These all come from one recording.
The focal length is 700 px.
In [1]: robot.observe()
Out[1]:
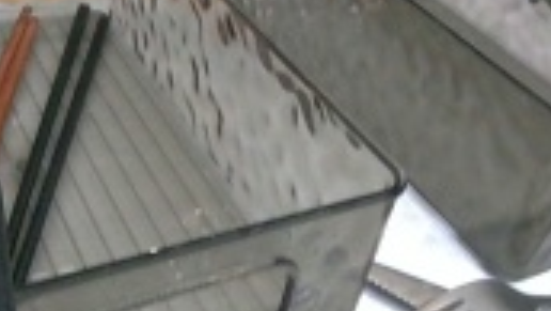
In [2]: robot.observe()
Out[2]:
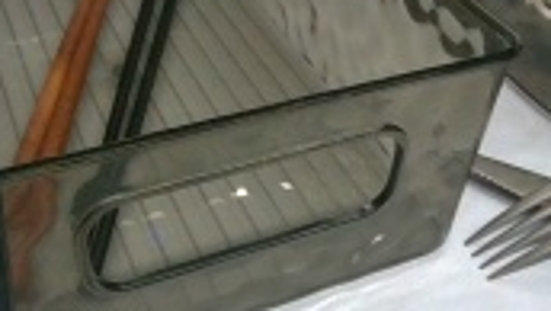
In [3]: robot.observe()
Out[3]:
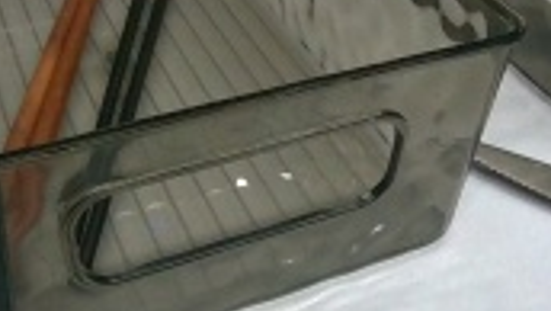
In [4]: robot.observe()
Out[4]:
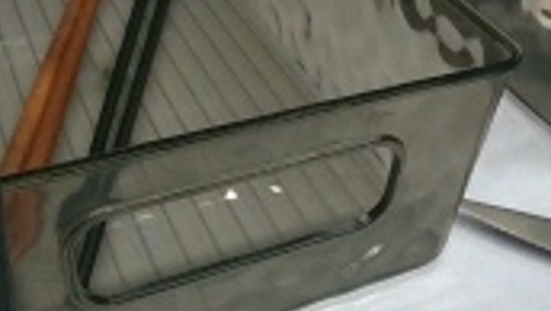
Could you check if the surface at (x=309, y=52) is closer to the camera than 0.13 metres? No.
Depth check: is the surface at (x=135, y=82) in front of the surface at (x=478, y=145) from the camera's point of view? No.
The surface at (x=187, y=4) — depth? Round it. 0.33 metres.
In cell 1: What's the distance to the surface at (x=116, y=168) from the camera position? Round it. 0.29 metres.
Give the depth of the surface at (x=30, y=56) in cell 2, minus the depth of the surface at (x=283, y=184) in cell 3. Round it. 0.06 metres.
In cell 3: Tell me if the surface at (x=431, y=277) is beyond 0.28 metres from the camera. No.
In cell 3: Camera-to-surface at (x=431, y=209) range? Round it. 0.21 metres.
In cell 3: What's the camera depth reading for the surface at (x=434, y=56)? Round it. 0.16 metres.
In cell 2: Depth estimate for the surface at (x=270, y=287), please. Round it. 0.20 metres.
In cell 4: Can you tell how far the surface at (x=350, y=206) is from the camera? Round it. 0.24 metres.
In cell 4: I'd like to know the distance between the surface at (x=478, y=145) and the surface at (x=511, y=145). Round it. 0.09 metres.
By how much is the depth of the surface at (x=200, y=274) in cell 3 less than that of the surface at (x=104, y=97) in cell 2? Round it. 0.10 metres.
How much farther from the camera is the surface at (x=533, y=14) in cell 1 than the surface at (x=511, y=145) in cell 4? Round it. 0.15 metres.
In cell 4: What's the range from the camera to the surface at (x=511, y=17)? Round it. 0.28 metres.
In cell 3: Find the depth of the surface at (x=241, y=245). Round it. 0.18 metres.
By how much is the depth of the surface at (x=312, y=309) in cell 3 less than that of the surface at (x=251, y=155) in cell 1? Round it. 0.07 metres.
